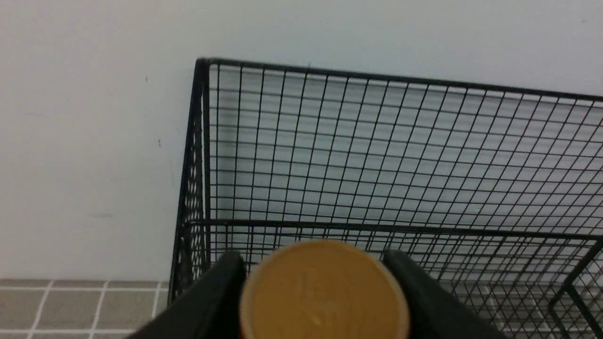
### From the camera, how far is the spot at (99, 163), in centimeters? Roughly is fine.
32

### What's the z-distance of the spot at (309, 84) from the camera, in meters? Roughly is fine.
0.28

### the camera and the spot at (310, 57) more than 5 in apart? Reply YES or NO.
YES

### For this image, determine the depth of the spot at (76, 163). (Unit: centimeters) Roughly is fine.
32

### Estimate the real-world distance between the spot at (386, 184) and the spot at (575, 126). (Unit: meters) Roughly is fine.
0.15

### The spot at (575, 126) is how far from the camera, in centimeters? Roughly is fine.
32

